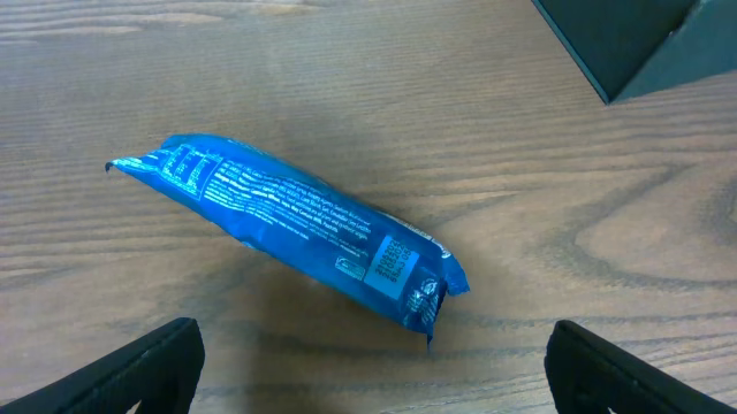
The camera sees the spot at pixel column 329, row 174 at a depth of 226 millimetres.
The spot at pixel column 96, row 328 sits 189 millimetres from the camera.
In this image, the depth of the spot at pixel column 43, row 105 is roughly 246 millimetres.
